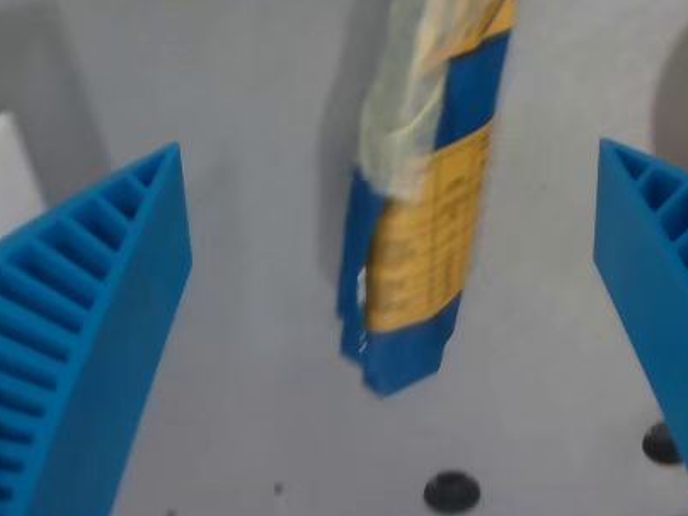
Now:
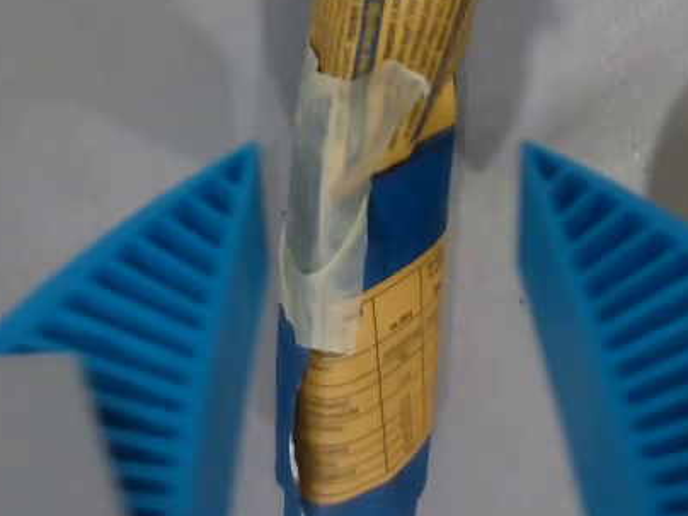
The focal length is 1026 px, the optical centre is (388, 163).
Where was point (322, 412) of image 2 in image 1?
[388, 252]
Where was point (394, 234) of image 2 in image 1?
[459, 108]
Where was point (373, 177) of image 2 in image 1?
[450, 59]
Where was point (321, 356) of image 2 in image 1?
[392, 205]
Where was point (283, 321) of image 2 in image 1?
[357, 181]
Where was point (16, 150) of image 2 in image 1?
[145, 24]
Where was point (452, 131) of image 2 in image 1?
[507, 34]
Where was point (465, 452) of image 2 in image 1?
[481, 315]
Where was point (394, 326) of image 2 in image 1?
[450, 186]
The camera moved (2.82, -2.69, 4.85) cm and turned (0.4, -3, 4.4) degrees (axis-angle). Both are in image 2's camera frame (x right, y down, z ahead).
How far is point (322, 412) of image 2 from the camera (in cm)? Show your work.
In image 1: (388, 252)
Lens distortion: small
With the camera's turn undone = (388, 252) rotated by (-0.4, 3, -4.4) degrees = (449, 257)
Parallax in y = 257 - 412 = -155 px
Pixels from centre = 257 - 163 = 94 px
Depth = (focal length * move down - pixels from centre * move ahead) / parallax = (1026 * (-2.69) - 94 * 4.85) / (-155) = (-2759.94 - 455.9) / (-155) = -3215.84 / (-155) = 20.7 cm
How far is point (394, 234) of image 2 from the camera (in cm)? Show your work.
In image 1: (459, 108)
Lens distortion: small
With the camera's turn undone = (459, 108) rotated by (-0.4, 3, -4.4) degrees = (509, 108)
Parallax in y = 108 - 234 = -126 px
Pixels from centre = 108 - 163 = -55 px
Depth = (focal length * move down - pixels from centre * move ahead) / parallax = (1026 * (-2.69) - (-55) * 4.85) / (-126) = (-2759.94 - (-266.75)) / (-126) = -2493.19 / (-126) = 19.8 cm
